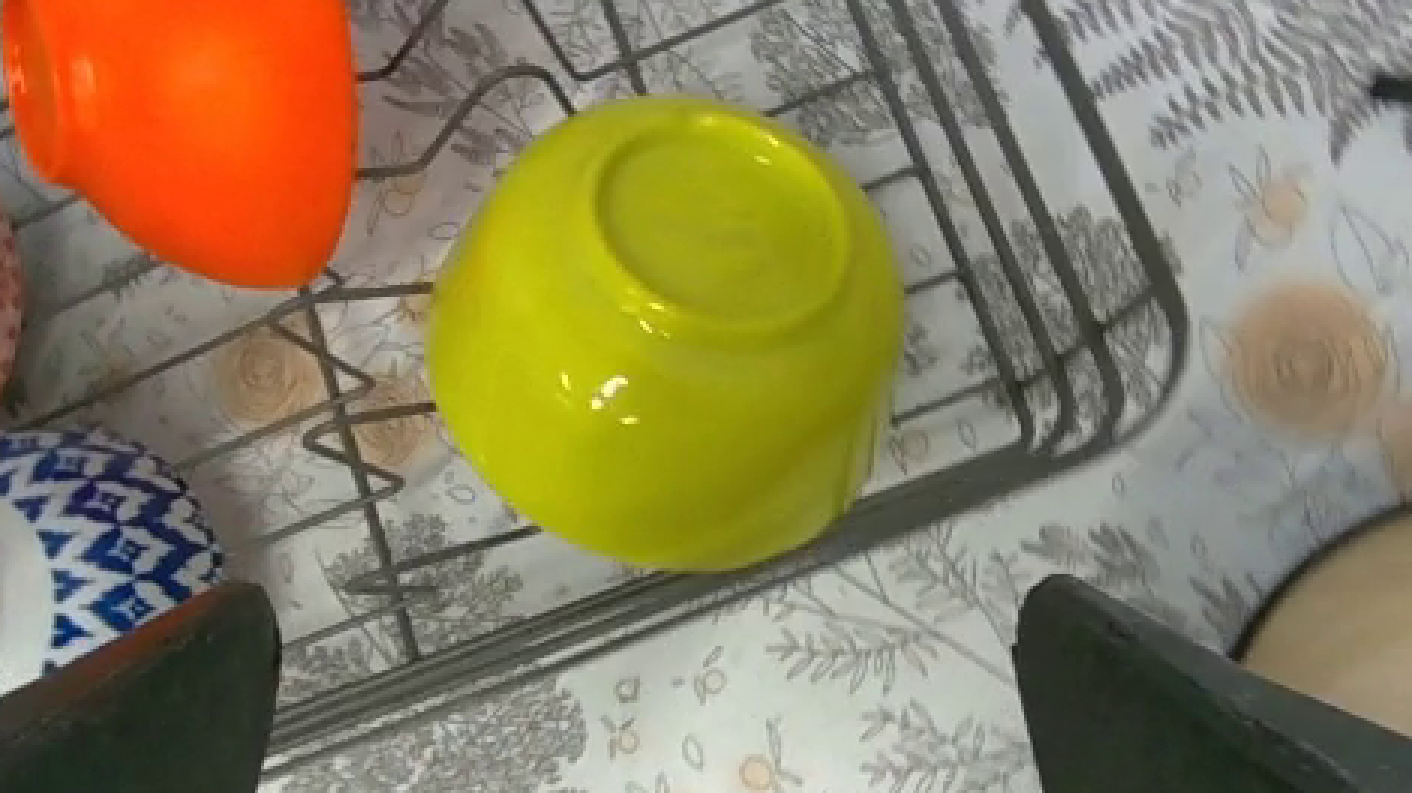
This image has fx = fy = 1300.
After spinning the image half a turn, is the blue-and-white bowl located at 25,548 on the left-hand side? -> no
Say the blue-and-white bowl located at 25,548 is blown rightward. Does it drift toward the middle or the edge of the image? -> the middle
